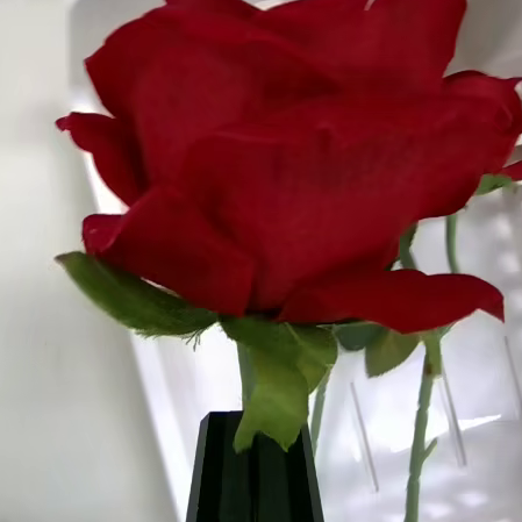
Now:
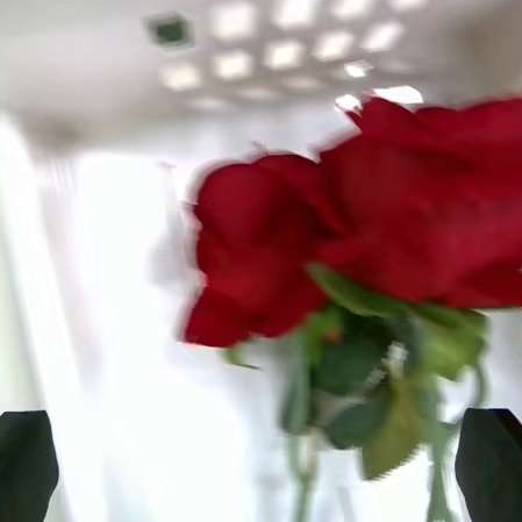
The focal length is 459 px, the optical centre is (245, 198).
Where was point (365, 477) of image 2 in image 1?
[368, 375]
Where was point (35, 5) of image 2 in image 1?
[124, 6]
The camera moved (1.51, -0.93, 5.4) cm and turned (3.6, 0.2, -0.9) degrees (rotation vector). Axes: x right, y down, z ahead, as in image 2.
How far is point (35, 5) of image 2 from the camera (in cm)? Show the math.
Same point in image 1: (124, 6)
Lens distortion: small
Corrected for the turn = (124, 6) rotated by (-3.6, -0.2, 0.9) degrees = (128, 37)
Parallax in x = 128 - 35 = 93 px
Pixels from centre = 128 - 245 = -117 px
Depth = (focal length · move right - pixels from centre · move ahead) / parallax = (459 · 1.51 - (-117) · 5.4) / 93 = (693.09 - (-631.8)) / 93 = 1324.89 / 93 = 14.2 cm
